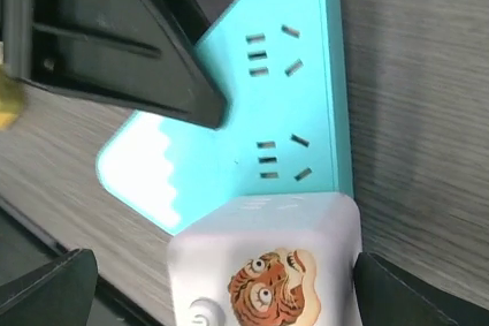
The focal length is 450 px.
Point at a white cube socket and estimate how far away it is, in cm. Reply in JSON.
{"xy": [260, 270], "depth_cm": 13.7}
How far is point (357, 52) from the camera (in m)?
0.202
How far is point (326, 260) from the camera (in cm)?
13.1
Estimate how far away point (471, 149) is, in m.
0.178
